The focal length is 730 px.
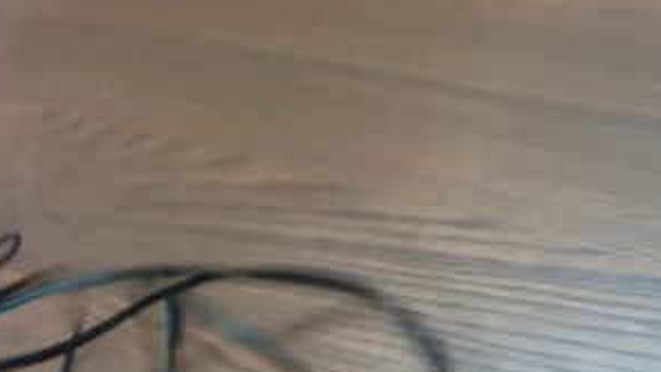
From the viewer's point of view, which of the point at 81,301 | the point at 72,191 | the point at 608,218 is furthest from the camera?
the point at 72,191

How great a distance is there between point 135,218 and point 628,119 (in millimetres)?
344

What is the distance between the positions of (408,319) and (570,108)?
0.17 meters

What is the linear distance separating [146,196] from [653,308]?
1.152 feet

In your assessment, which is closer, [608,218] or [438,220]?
[608,218]

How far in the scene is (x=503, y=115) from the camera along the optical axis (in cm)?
47.9

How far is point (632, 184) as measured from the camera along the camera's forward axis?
1.407ft

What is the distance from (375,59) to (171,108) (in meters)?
0.16

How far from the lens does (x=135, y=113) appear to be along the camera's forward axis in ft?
1.90

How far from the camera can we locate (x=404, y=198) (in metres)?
0.47

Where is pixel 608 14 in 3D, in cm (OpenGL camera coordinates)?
(19.4, 12.0, -48.7)

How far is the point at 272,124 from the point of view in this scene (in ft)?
1.75

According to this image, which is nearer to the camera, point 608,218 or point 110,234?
point 608,218

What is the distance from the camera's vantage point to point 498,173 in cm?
46.1

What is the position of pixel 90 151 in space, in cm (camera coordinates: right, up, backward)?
(-17.7, 2.6, -57.6)

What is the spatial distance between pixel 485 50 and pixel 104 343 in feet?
1.06

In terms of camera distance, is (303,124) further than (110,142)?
No

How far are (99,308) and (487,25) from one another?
1.086ft

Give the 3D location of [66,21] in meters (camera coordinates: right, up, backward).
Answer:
(-0.220, 0.139, -0.650)

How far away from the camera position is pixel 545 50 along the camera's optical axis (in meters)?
0.49

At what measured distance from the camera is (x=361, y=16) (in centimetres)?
55.4

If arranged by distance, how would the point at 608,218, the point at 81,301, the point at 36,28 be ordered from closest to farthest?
1. the point at 608,218
2. the point at 81,301
3. the point at 36,28

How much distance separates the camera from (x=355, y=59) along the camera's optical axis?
0.54 meters
